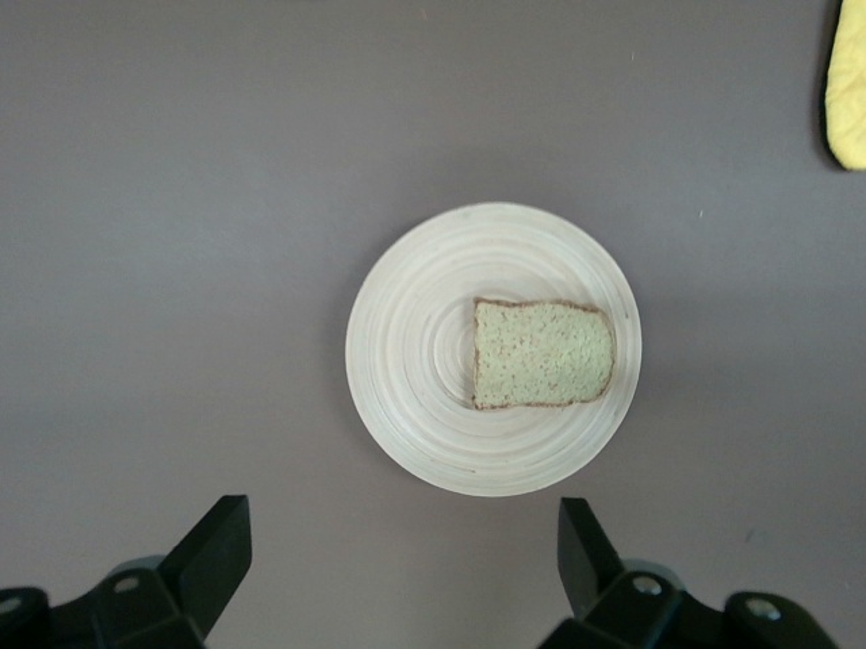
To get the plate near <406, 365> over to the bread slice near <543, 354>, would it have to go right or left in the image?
Right
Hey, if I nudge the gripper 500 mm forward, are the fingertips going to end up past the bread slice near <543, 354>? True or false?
True
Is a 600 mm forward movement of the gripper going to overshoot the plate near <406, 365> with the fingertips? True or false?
True
